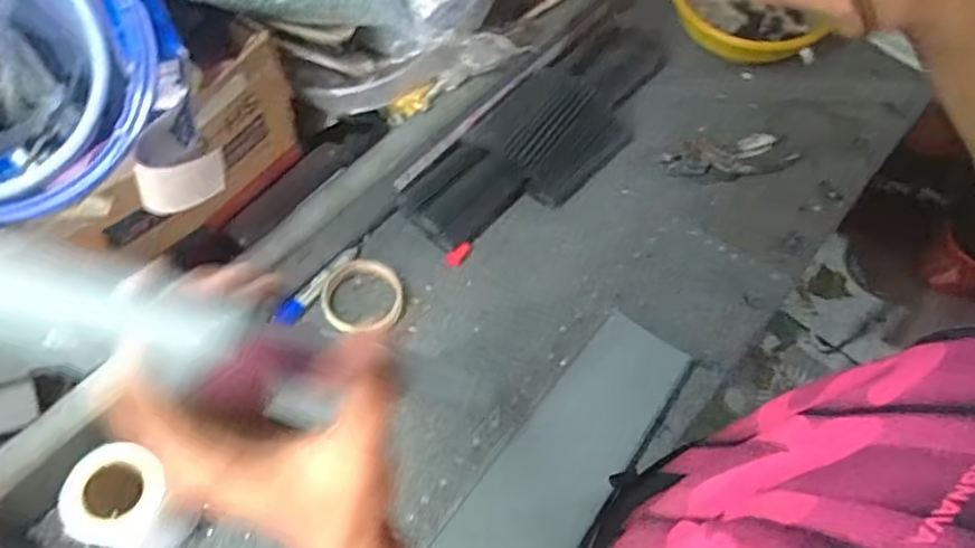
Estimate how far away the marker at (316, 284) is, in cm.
74.6
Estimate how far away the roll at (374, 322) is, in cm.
75.1
